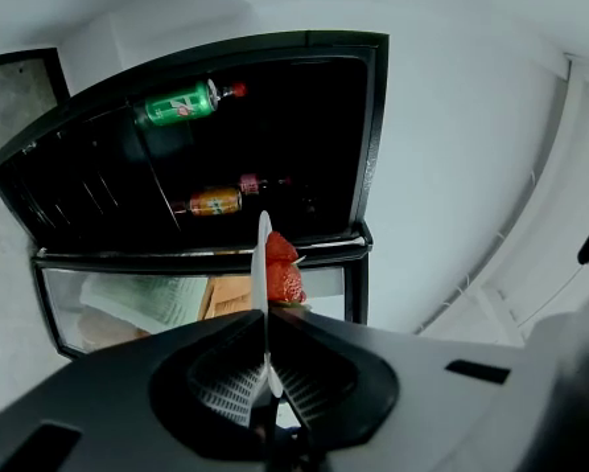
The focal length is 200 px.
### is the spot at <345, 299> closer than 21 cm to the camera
no

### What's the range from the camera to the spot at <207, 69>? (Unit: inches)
Depth: 7.3 in.

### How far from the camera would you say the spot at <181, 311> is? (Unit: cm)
I'd say 50.3 cm.

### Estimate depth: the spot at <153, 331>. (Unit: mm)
I'd say 433 mm.

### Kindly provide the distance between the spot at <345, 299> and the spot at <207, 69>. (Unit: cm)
They're about 46.7 cm apart.

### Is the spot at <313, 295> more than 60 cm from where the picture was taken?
no

